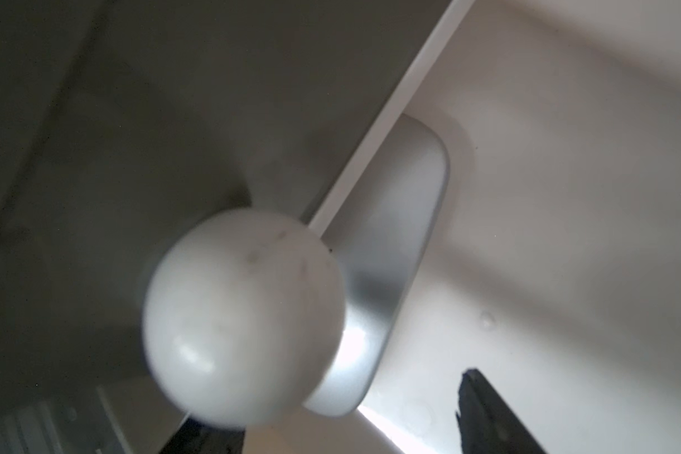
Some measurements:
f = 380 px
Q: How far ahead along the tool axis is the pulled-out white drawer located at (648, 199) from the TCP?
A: About 9.1 cm.
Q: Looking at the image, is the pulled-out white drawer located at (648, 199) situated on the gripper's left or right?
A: Right.
